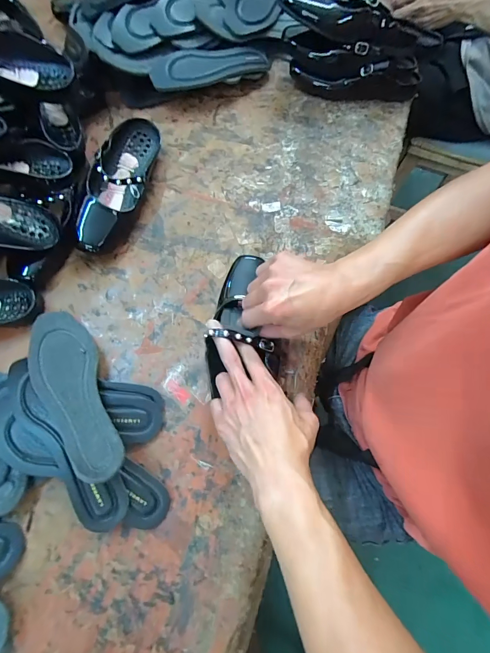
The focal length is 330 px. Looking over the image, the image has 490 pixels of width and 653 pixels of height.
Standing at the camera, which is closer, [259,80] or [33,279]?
[33,279]

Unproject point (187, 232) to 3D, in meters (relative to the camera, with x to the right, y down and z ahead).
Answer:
(-0.086, -0.142, 0.494)

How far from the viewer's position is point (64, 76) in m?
0.445

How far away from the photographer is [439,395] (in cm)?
28.9

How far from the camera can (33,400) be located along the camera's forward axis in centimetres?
37.7

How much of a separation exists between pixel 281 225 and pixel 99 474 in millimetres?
398

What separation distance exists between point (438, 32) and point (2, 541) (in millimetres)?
1058

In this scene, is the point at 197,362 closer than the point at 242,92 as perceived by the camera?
Yes

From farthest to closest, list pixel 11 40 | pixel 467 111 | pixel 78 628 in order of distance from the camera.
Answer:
pixel 467 111
pixel 11 40
pixel 78 628

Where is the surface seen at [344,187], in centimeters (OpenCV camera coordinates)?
(15.8, -22.3, 52.3)

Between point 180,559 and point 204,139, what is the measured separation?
1.992 ft

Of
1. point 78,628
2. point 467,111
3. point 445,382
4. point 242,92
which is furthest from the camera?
point 467,111

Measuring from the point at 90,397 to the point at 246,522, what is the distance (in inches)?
8.89

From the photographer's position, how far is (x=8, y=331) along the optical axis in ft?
1.458

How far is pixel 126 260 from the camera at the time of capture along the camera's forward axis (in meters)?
0.482

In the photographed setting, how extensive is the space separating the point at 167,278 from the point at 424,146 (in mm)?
795

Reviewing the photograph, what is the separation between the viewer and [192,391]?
41.8cm

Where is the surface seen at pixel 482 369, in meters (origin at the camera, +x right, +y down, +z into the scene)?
(0.182, 0.033, 0.250)

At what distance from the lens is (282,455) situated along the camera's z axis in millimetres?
300

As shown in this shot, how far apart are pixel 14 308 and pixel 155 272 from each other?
19.2cm

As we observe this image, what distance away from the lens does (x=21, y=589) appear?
34.1 centimetres

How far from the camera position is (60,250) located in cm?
47.1

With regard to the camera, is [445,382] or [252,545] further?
[252,545]
